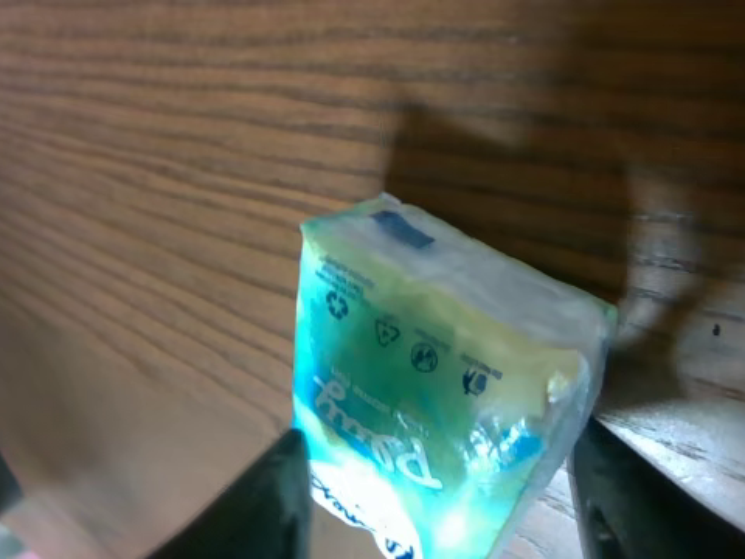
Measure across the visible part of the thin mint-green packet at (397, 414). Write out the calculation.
Actual size: about 6.5 cm
Edge pixels: (344, 521), (483, 245)
Size in the image = sqrt((483 - 344)^2 + (521 - 245)^2) = 309 px
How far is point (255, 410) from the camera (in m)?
0.176
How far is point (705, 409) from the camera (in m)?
0.091
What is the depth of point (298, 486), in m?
0.080
